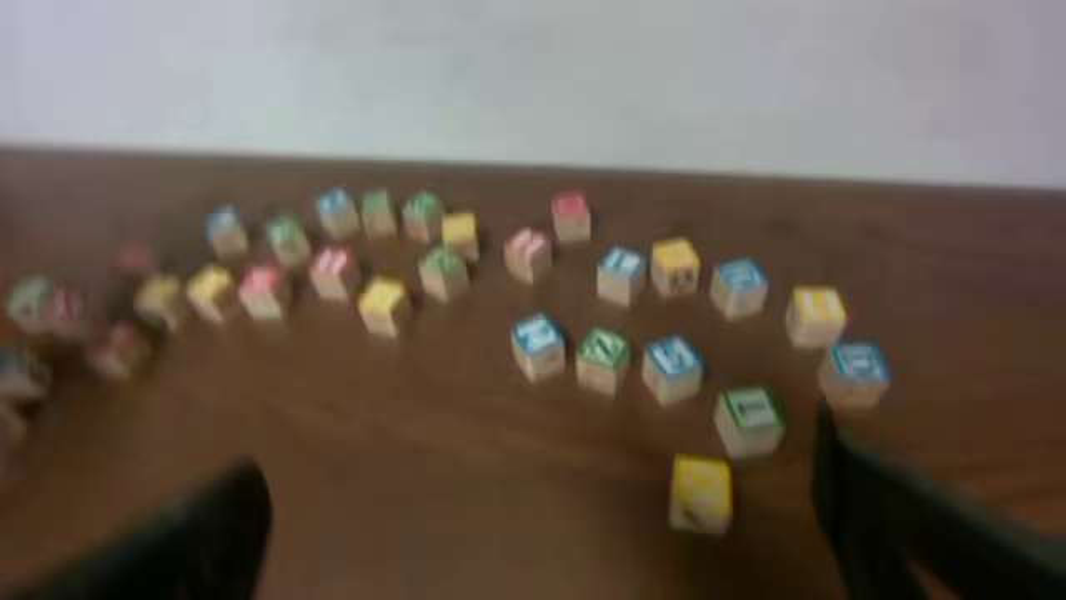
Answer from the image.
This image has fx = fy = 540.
Q1. Which is nearer to bumping into the bottom border of the picture: the yellow cube at 702,489 or the yellow block at 675,255?
[a] the yellow cube
[b] the yellow block
A1. a

Q2. If this photo were flipped top-to-bottom, on which side would the yellow cube at 702,489 appear, right or left?
[a] left
[b] right
A2. b

Q3. If the photo were rotated 180 degrees, would the yellow block at 675,255 be to the right or left of the blue-faced cube at 853,374?
[a] left
[b] right
A3. b

Q4. Which sits closer to the frame's left border: the blue-faced cube at 853,374 or the yellow block at 675,255?
[a] the yellow block
[b] the blue-faced cube
A4. a

Q5. If a crop mistakenly cut the yellow cube at 702,489 out of the photo, which half was removed, right or left?
[a] right
[b] left
A5. a

